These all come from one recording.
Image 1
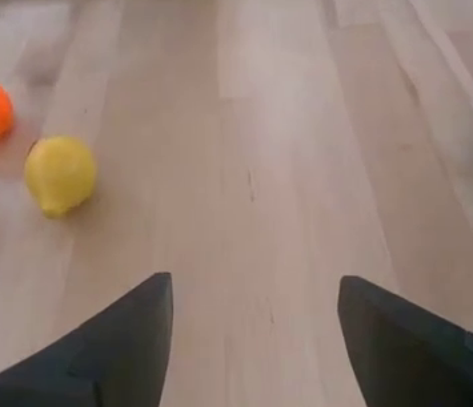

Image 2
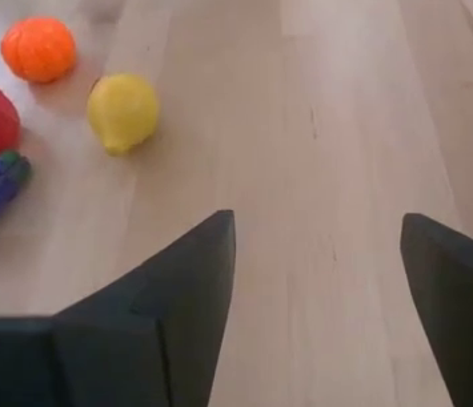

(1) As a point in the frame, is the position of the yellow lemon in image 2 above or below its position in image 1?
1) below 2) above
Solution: 2) above
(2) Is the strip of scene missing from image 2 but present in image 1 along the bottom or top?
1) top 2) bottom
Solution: 1) top
